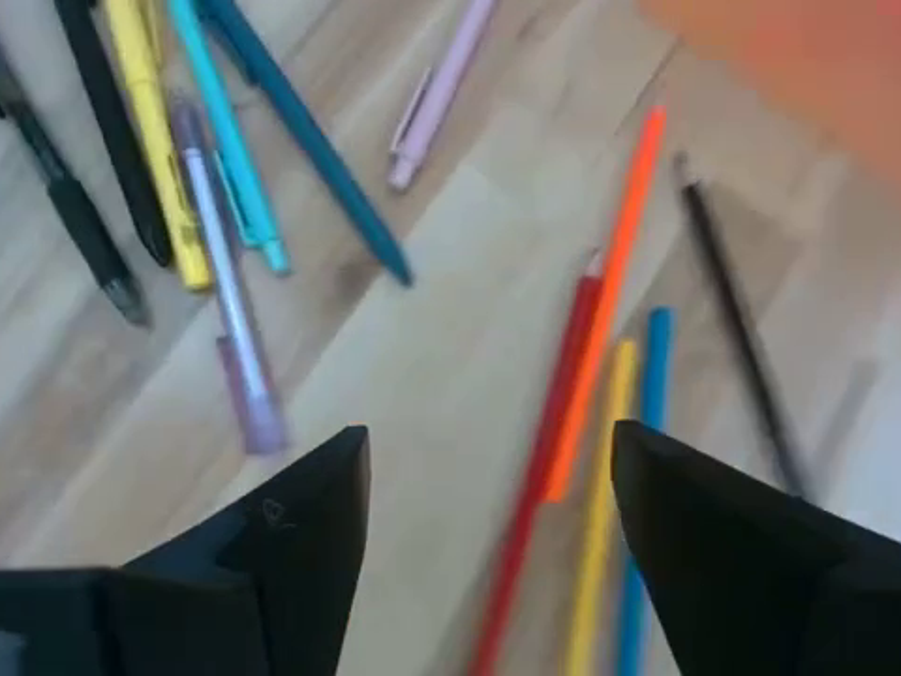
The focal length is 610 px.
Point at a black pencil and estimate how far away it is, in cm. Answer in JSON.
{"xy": [712, 252], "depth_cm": 24.1}
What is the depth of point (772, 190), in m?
0.250
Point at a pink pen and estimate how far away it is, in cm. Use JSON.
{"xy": [419, 124], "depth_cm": 22.9}
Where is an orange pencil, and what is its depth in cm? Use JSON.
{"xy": [644, 158], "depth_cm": 24.1}
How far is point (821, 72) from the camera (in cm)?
26.2
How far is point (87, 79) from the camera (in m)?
0.211
